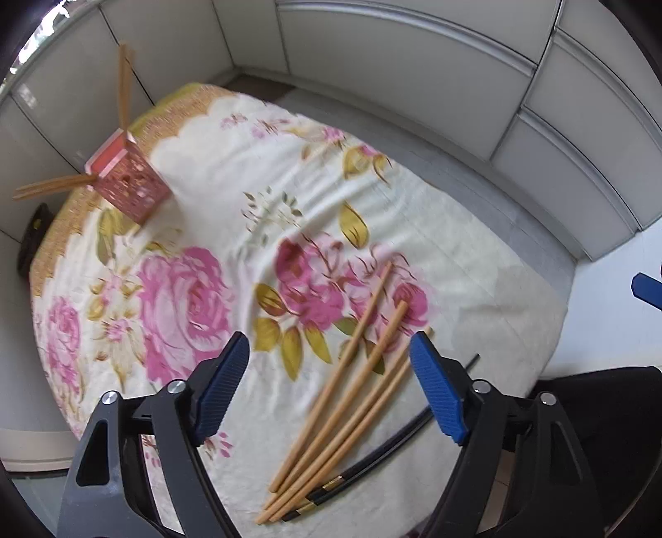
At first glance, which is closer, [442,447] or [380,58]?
[442,447]

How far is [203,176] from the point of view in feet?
0.943

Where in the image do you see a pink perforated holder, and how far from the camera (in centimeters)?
(127, 186), 22.2 centimeters

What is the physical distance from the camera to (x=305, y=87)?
79.2 centimetres

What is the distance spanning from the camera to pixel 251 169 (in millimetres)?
282

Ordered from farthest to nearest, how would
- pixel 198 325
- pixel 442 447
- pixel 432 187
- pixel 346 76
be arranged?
pixel 346 76 > pixel 432 187 > pixel 198 325 > pixel 442 447

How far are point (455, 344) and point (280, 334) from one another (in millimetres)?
155

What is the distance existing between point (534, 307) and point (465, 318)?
0.086 meters

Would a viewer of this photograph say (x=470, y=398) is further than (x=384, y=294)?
No

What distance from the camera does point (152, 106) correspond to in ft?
2.213

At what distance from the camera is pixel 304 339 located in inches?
8.38

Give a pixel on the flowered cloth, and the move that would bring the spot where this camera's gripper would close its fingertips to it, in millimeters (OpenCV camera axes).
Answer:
(232, 164), offset (-126, -170, 158)

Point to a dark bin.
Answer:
[30,244]

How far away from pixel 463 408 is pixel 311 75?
94.5 centimetres

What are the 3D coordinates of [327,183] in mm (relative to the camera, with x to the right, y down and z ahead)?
(-4, -93, 263)

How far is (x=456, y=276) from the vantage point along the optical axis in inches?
8.56

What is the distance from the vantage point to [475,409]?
2.42 inches

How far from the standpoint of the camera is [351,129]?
2.350 ft

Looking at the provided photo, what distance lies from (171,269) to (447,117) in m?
0.670

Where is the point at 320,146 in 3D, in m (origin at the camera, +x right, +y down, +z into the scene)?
(-0.013, -0.150, 0.283)
